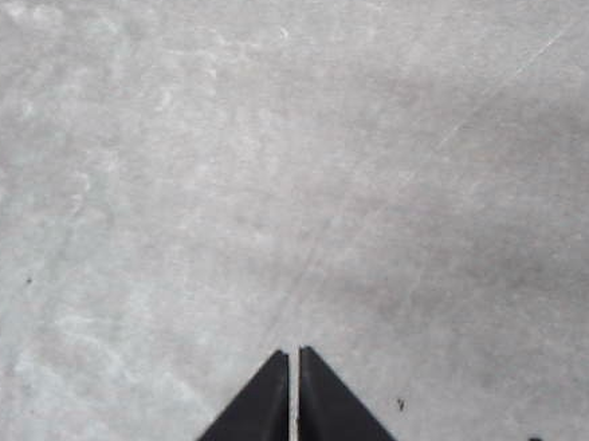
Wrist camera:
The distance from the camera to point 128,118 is 329 millimeters.
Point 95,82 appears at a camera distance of 342 millimeters.
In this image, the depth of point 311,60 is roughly 316 millimeters.
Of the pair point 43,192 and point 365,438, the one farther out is point 43,192.
